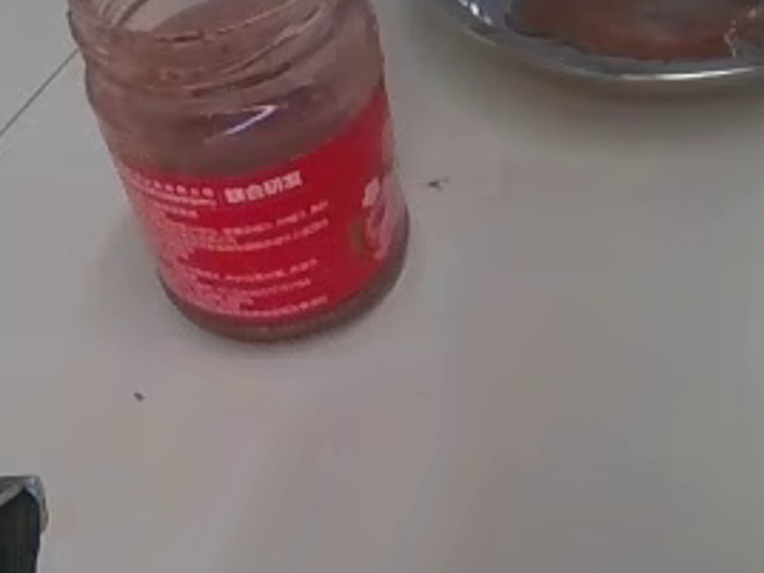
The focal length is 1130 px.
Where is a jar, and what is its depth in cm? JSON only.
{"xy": [232, 55], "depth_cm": 19.0}
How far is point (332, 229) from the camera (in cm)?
22.3
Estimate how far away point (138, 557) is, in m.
0.223
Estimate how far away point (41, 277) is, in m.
0.275
